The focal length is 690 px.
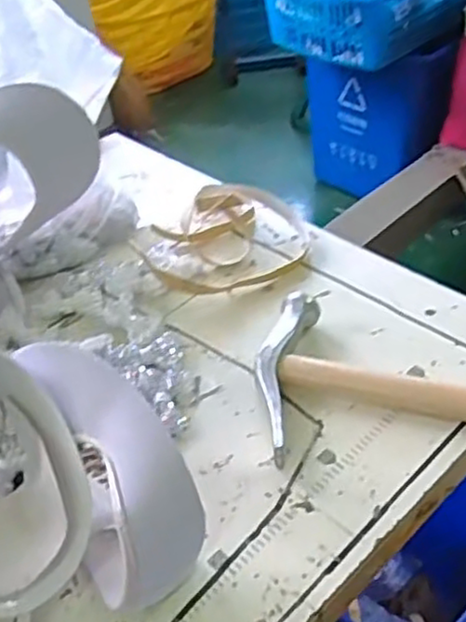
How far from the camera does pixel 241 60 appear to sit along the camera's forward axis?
253.0 cm

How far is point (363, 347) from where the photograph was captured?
531mm

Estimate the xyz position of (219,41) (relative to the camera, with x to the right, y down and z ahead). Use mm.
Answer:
(-50, -992, 2682)

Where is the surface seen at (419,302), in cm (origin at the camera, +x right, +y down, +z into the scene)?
(14.7, -0.6, 55.1)

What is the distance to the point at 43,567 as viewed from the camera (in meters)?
0.352

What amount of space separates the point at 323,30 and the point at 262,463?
133.2 centimetres

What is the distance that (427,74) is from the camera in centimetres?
166.0

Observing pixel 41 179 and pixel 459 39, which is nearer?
pixel 41 179

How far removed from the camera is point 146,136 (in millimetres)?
2406

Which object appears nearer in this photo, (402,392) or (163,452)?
(163,452)

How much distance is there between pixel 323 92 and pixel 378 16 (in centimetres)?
38.2

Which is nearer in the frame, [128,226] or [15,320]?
[15,320]

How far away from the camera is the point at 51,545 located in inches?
14.12

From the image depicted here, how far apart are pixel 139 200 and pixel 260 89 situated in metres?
2.050

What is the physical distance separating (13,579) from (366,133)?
5.447 feet

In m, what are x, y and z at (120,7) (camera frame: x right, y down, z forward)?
(-0.376, -0.999, 2.406)

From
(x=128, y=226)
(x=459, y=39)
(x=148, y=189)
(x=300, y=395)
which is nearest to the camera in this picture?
(x=300, y=395)

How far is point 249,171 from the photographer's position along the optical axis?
225.5 cm

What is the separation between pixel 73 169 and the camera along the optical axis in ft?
1.801

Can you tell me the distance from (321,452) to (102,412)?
0.152 m

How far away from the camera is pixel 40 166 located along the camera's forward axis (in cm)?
53.8

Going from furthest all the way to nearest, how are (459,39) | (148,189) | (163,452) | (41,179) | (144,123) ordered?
(144,123)
(459,39)
(148,189)
(41,179)
(163,452)

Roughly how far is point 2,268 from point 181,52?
230.4cm
